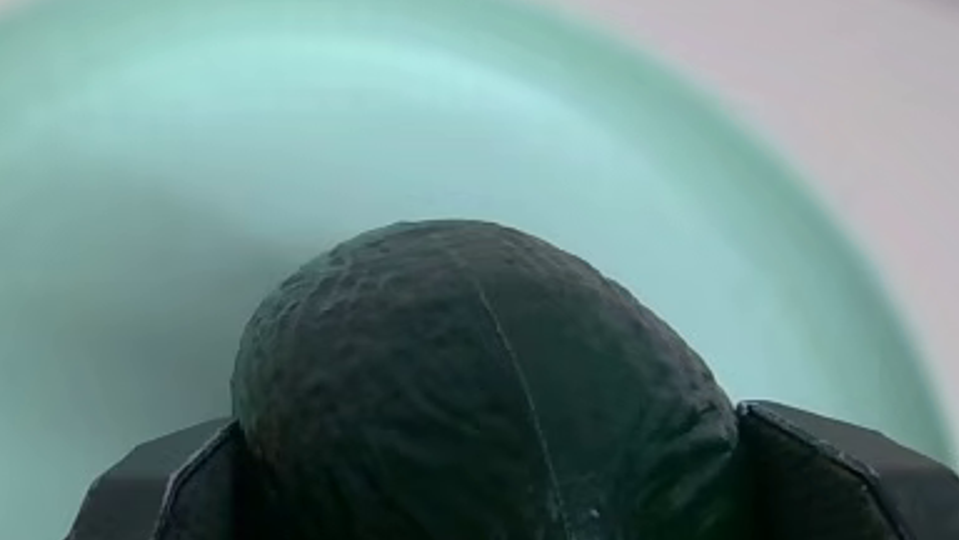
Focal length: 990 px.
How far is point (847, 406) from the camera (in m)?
0.182
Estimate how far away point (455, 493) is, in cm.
7.9
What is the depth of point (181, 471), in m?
0.082
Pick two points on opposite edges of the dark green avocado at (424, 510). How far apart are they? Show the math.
Real span ≈ 4.6 cm
Edges: (242, 521), (748, 492)
Apparent span = sqrt((748 - 242)^2 + (521 - 492)^2) = 507 px
